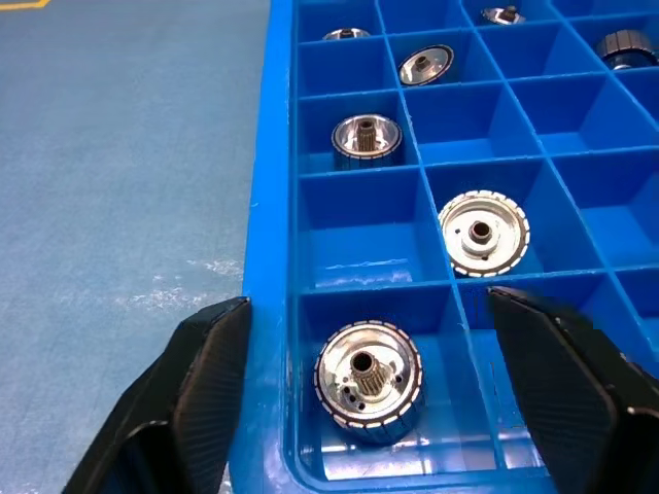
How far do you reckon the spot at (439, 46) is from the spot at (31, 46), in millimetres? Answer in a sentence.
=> As the crow flies, the spot at (439, 46) to the spot at (31, 46) is 336 mm.
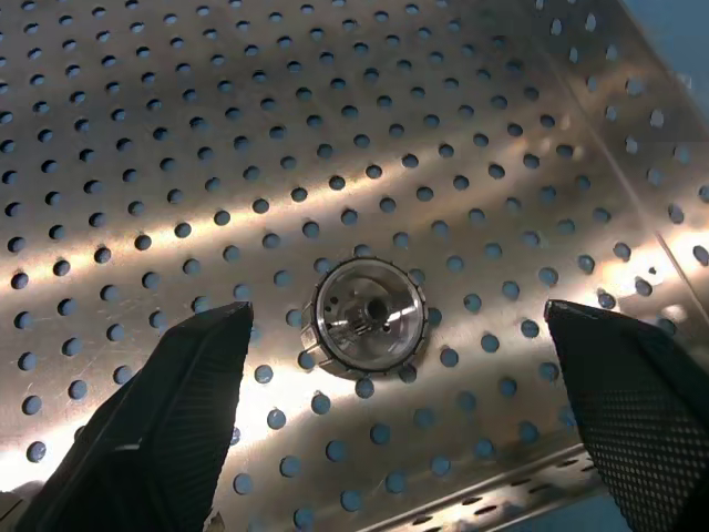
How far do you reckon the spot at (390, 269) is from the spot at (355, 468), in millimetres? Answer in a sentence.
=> As the crow flies, the spot at (390, 269) to the spot at (355, 468) is 68 mm.
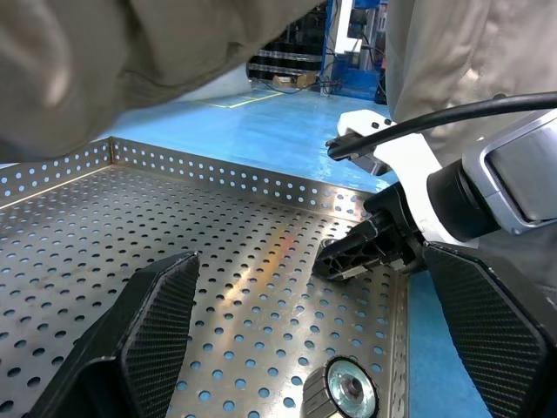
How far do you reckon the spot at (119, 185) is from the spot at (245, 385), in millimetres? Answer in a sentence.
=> As the crow flies, the spot at (119, 185) to the spot at (245, 385) is 303 mm.
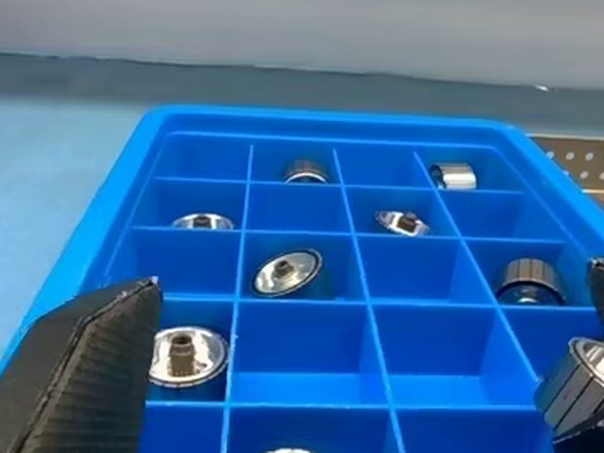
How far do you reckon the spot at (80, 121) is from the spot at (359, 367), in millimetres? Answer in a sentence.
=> As the crow flies, the spot at (80, 121) to the spot at (359, 367) is 355 mm.
